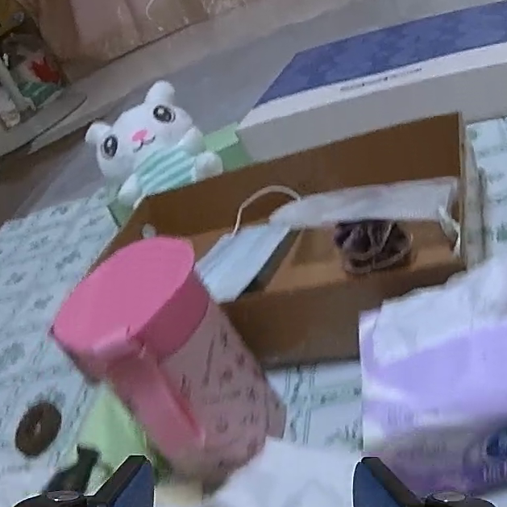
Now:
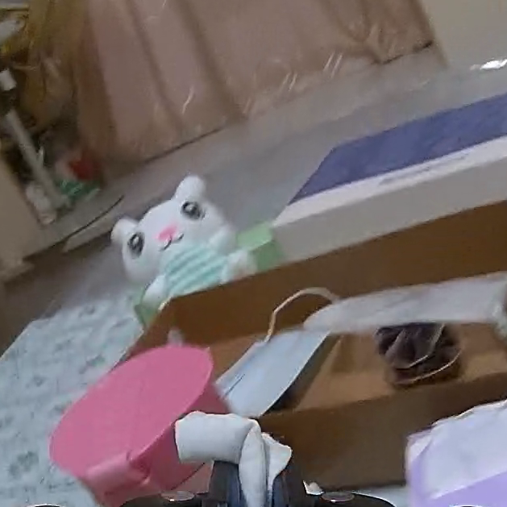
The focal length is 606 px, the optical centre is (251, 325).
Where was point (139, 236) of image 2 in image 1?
[112, 139]
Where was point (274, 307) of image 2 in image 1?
[240, 203]
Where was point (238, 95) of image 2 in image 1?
out of view
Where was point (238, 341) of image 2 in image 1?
[208, 234]
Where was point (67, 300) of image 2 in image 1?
[38, 201]
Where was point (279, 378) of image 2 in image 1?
[247, 267]
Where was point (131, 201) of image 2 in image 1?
[96, 101]
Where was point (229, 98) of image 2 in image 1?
[192, 0]
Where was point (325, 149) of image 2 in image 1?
[288, 53]
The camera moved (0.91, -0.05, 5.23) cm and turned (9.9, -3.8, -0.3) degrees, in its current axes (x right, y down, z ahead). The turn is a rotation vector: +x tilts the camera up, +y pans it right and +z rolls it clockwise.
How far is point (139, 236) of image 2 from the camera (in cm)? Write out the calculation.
In image 1: (112, 139)
Lens distortion: too large to triangulate
Depth: about 66.8 cm
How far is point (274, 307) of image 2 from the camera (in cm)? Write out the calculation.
In image 1: (240, 203)
Lens distortion: small
With the camera's turn undone = (240, 203) rotated by (-9.9, 3.8, 0.3) degrees = (280, 309)
Shift in x = 280 - 274 = 6 px, too small to triangulate
Depth: about 56.1 cm
